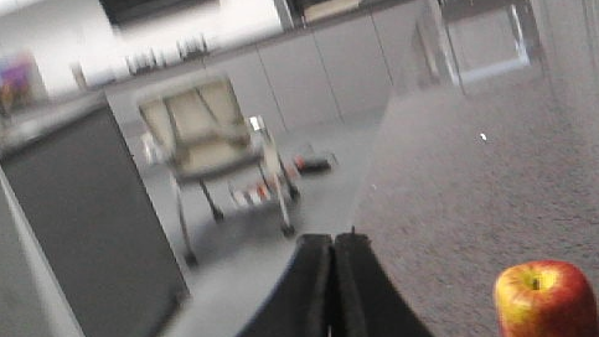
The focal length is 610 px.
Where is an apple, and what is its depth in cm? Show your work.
Pixel: (546, 314)
Edge pixels: (499, 325), (597, 305)
Size in the image = √((597 − 499)² + (325 − 305)²) = 100 px
Actual size ≈ 6.4 cm
Depth = focal length × actual size / size in the image = 610 × 6.4 / 100 = 39.0 cm
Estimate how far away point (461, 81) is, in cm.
126.1
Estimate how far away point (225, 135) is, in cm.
275.7
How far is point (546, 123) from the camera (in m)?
0.885
